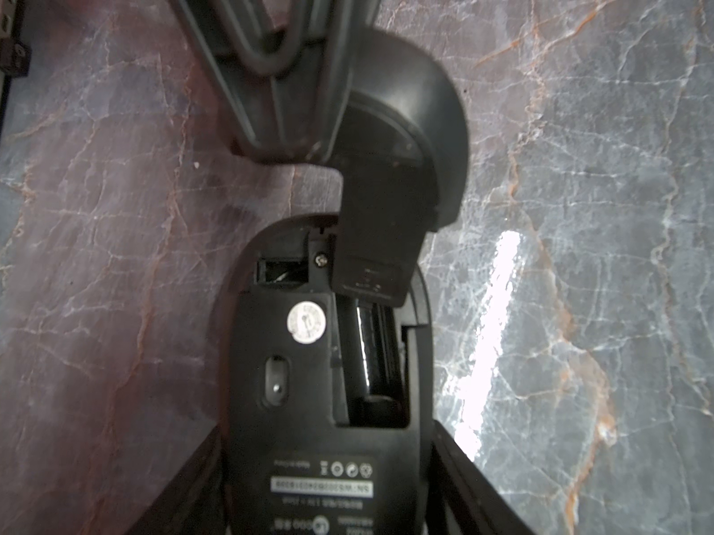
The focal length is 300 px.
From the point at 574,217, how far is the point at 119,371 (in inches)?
6.91

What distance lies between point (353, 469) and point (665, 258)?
127 mm

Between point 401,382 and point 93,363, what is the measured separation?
0.112m

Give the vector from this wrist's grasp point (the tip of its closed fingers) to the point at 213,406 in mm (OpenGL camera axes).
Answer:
(-41, 4, -7)

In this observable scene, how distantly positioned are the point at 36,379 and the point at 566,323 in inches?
7.59

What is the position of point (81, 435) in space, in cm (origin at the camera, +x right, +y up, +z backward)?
(-9.9, -5.7, -9.8)

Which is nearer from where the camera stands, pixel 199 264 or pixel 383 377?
pixel 383 377

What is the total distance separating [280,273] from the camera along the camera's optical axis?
8.3cm

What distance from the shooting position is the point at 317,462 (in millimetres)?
74

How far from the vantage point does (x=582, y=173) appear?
12.2 centimetres

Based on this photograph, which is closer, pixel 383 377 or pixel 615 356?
pixel 383 377

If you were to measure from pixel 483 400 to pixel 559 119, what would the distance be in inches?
4.13

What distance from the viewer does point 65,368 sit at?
0.102 metres

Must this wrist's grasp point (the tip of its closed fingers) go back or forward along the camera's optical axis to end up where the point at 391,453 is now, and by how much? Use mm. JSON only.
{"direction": "back", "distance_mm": 21}

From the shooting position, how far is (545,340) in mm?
111

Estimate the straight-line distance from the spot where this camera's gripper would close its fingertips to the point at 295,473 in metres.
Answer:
0.022

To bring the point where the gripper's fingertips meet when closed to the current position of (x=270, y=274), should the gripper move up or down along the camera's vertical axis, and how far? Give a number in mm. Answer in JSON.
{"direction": "up", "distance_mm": 48}

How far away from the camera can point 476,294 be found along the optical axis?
11.2cm

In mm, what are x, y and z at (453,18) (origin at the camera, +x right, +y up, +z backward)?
(40, 100, -133)

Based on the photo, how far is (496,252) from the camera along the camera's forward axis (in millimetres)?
116

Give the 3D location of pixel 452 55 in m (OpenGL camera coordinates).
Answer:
(0.039, 0.083, -0.130)

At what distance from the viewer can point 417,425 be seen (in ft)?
0.248

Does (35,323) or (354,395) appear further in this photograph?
(35,323)

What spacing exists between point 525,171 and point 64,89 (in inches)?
7.85

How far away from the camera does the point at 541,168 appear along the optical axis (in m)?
0.122
